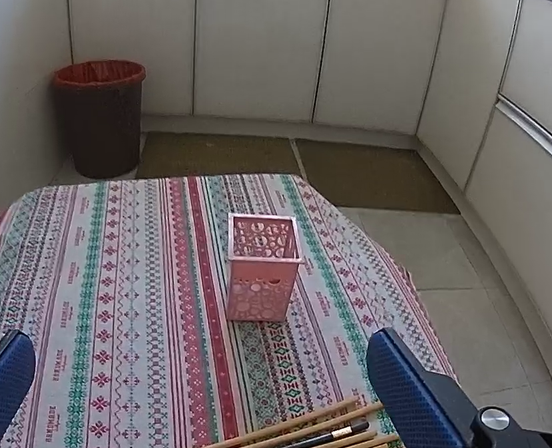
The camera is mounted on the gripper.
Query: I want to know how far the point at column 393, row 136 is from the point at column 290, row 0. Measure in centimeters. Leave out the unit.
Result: 61.2
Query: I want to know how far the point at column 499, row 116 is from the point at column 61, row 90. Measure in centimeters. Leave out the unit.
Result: 116.0
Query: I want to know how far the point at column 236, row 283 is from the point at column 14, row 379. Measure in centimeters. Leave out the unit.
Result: 33.9
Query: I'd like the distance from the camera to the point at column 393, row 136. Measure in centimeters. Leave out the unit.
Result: 145.0
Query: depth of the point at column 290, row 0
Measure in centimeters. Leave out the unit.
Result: 111.1
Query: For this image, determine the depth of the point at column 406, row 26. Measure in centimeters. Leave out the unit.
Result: 118.9
